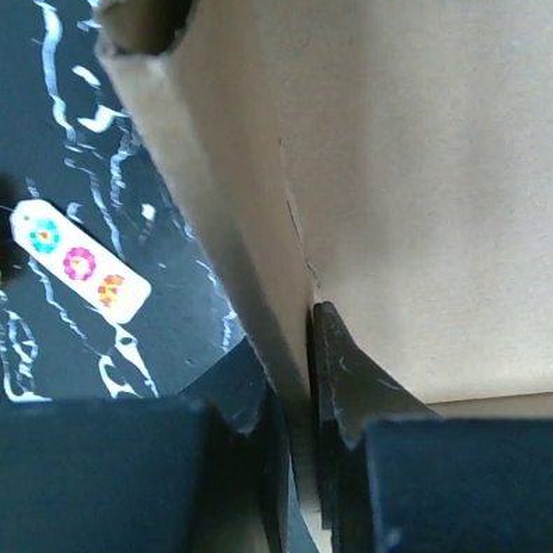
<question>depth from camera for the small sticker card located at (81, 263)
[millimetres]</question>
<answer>263 millimetres.</answer>
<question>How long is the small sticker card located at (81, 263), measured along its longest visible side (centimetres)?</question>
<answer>7.7 centimetres.</answer>
